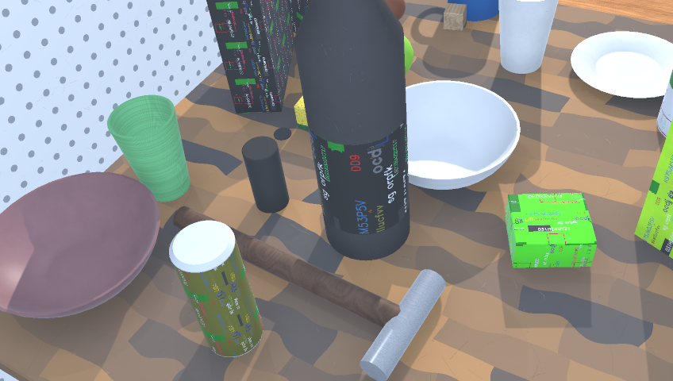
Estimate depth: the hammer near (344, 295). Use a full sentence.
Seen from the camera, the hammer near (344, 295) lies at a depth of 0.614 meters.
Say which is more distant from the camera: the can near (217, 286) or the bowl near (74, 244). Use a full sentence.
Between the can near (217, 286) and the bowl near (74, 244), the one lying at greater depth is the bowl.
camera to the cup near (152, 148) distance pls
Use a full sentence.
From the lens, the cup near (152, 148) is about 0.691 meters away.
How far away does the point at (308, 178) sit from the point where this was shot? Use a full sentence.
The image puts the point at (308, 178) at a depth of 0.760 meters.
What's the distance to the point at (225, 250) from the camera position? Use a full sentence.
The point at (225, 250) sits 0.521 meters from the camera.
Depth of the point at (42, 174) from the viewer? Use a full sentence.
The distance from the camera to the point at (42, 174) is 1.019 meters.
Estimate how far from the lens the point at (348, 139) is. Use a full sentence.
Measured from the camera, the point at (348, 139) is 0.555 meters away.
